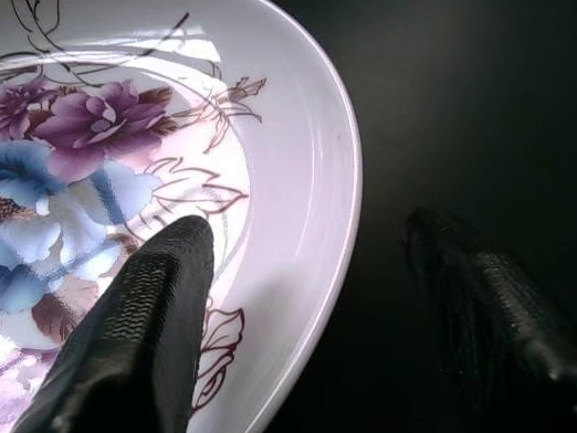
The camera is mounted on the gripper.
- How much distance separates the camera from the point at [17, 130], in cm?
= 15.4
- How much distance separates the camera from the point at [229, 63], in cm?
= 16.1
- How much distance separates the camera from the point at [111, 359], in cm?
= 6.0
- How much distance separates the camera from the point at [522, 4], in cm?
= 23.1
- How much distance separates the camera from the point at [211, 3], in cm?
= 17.0
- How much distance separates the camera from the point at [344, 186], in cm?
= 11.1
